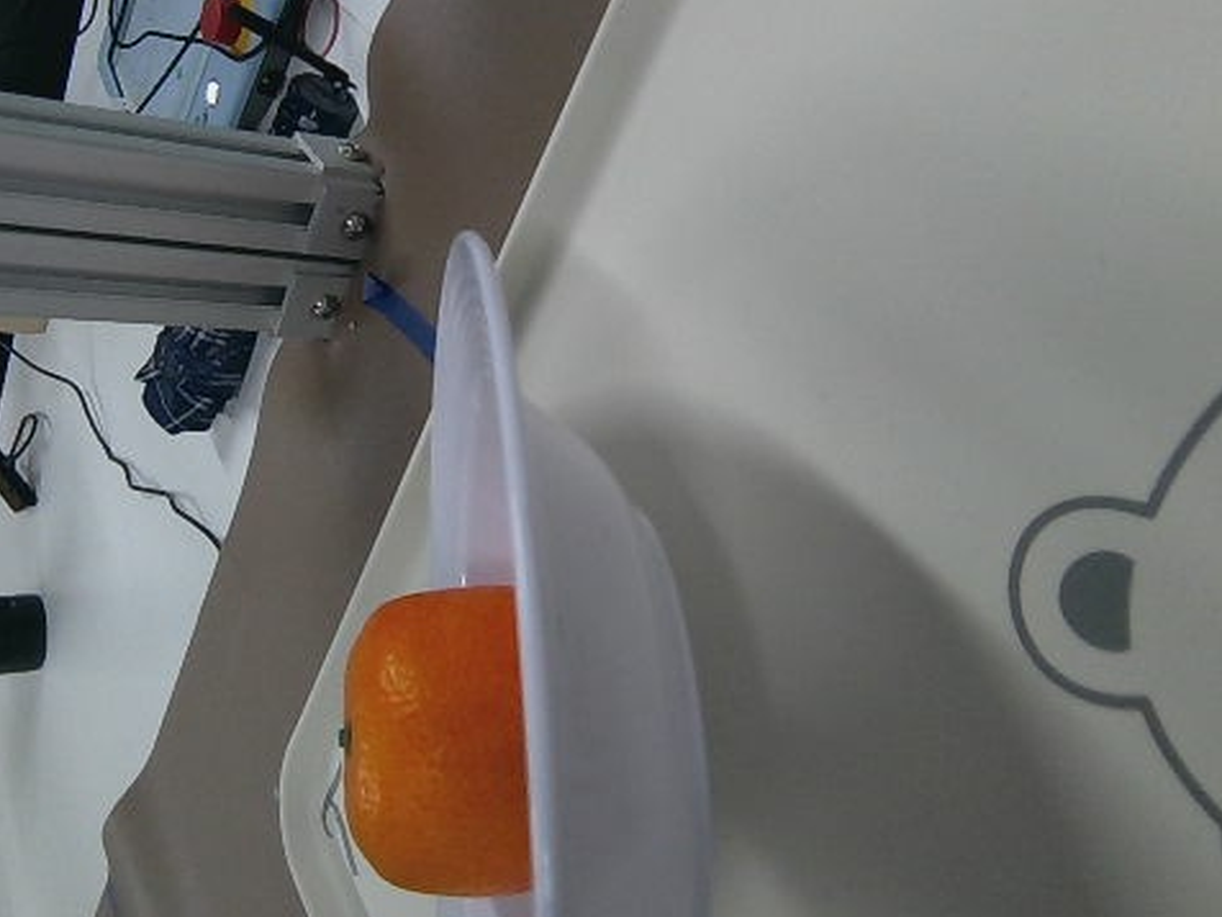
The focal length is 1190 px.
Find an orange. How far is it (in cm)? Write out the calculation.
Position in the image: (432, 735)
Edge pixels: (424, 595), (441, 892)
Apparent size = √((441 − 424)² + (892 − 595)²) = 297 px
True size ≈ 5.2 cm
Distance = focal length × true size ÷ apparent size = 1190 × 5.2 ÷ 297 = 20.8 cm
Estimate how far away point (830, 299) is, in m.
0.252
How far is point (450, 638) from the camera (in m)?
0.211
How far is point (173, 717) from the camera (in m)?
0.546
